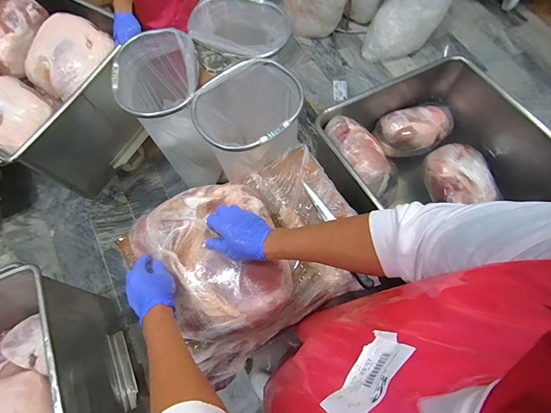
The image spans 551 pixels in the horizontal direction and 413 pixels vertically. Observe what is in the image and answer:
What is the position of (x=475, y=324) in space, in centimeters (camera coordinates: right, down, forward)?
(14.6, 8.6, 22.4)

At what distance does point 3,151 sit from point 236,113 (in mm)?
800

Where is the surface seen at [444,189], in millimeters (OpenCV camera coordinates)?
(633, -64, 1150)

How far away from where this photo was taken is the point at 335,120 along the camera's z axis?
1067 mm

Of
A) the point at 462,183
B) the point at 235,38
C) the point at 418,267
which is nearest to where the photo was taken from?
the point at 418,267

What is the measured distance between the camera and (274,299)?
597 mm

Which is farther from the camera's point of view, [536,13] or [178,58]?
[536,13]

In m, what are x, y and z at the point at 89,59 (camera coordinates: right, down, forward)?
(-0.666, -0.527, 1.096)

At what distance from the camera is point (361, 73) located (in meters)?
1.937

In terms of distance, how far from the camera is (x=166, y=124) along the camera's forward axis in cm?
109.1

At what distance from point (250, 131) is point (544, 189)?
110.0 centimetres

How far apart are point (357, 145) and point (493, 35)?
171.8 cm

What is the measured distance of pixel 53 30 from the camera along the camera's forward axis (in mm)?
1039

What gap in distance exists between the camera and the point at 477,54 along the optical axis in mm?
1934

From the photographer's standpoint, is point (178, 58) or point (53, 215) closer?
point (178, 58)

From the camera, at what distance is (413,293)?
13.85 inches

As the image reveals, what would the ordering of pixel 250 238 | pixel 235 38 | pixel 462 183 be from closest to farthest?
pixel 250 238, pixel 462 183, pixel 235 38

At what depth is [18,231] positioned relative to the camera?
1.516m

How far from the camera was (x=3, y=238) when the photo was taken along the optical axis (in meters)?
1.493

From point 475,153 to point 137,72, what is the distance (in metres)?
1.283

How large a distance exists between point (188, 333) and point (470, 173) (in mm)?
1117

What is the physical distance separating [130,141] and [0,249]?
85.4 centimetres

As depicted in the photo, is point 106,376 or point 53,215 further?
point 53,215
